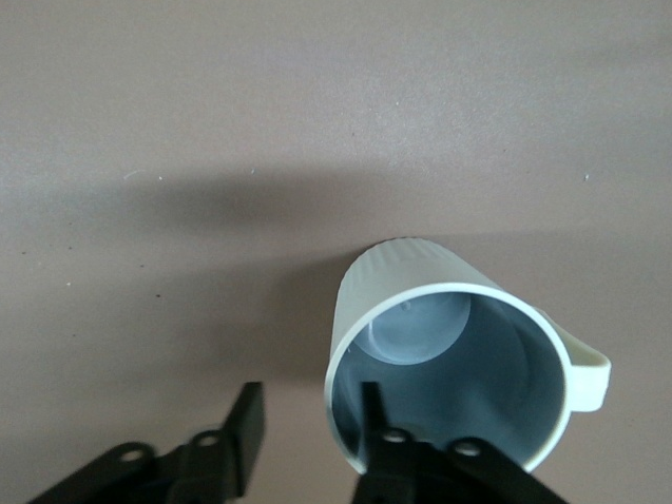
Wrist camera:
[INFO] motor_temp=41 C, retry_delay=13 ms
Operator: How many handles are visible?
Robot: There is one handle visible.
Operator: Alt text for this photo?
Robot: A pale mug lies on its side on a plain surface, with black gripper fingers in the foreground.
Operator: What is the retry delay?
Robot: 13 ms
Operator: what is distance of the cup at (404,274) to the camera
Give it in mm.
Robot: ~151 mm
Operator: Give the 3D distance separating the cup at (404,274) and the point at (468,250). Give it in mm.
Robot: ~87 mm
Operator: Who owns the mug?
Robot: The photo can't show who owns the mug.
Operator: Can you measure the point at (286,39) to the point at (192,161)? Give it in mm.
Robot: ~78 mm
Operator: What's nearer the camera in this picture, the point at (434,343) or the point at (255,417)?
Robot: the point at (255,417)
